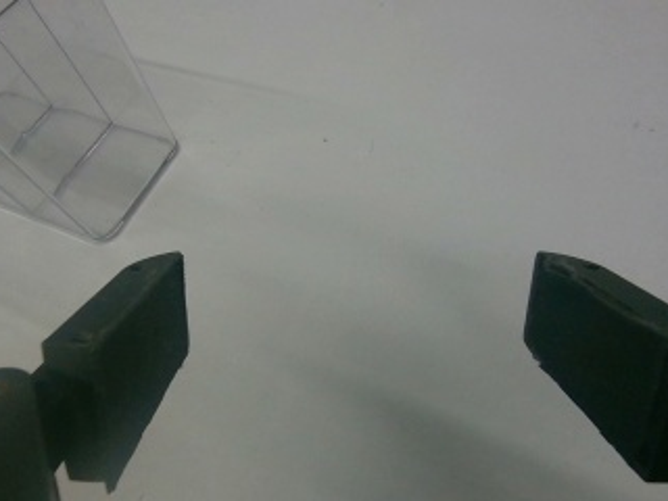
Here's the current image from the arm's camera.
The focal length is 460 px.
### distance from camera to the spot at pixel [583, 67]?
Around 21.0 cm.

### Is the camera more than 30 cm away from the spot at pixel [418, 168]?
No.

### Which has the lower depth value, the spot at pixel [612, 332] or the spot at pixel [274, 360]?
The spot at pixel [612, 332] is closer to the camera.

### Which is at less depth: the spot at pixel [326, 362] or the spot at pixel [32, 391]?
That's the spot at pixel [32, 391].

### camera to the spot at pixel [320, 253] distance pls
The depth is 17.4 cm.

